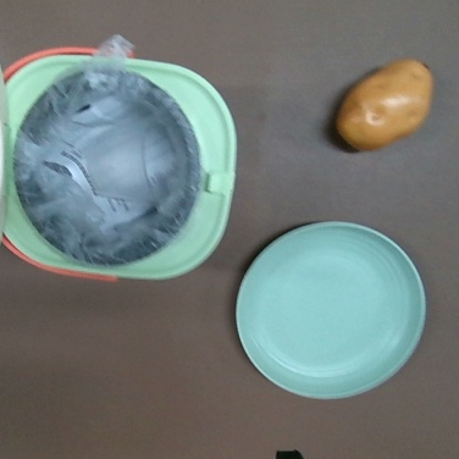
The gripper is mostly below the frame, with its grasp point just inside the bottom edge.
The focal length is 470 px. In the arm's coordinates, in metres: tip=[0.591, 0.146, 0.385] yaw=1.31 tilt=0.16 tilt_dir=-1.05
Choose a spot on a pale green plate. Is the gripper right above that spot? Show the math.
Pale green plate: at (332, 302)
Spot straight below the gripper: (203, 249)
Gap right in the picture ~ 0.143 m
Gap up in the picture ~ -0.060 m
Picture right, in the arm's axes = (cos(yaw), sin(yaw)) = (cos(1.31), sin(1.31)) = (0.258, 0.966)
Picture up, in the arm's axes = (-sin(yaw), cos(yaw)) = (-0.966, 0.258)
Move = gap right * picture right + gap up * picture up = 0.143 * (0.258, 0.966) + (-0.060) * (-0.966, 0.258) = (0.095, 0.123) m
Target = tip + move = (0.591, 0.146) + (0.095, 0.123) = (0.686, 0.269) m
Distance to move = sqrt(0.095**2 + 0.123**2) = 0.155 m
Lined up (within 0.02 m)? 0.155 >= 0.02, so no
